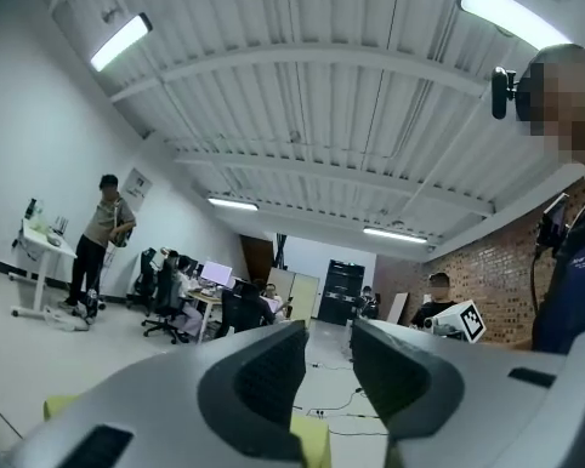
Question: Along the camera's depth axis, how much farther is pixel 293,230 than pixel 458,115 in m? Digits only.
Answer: 3.27

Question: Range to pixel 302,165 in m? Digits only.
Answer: 2.52

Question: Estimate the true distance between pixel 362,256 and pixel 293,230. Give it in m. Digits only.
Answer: 2.19

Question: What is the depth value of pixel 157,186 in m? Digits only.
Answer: 3.10

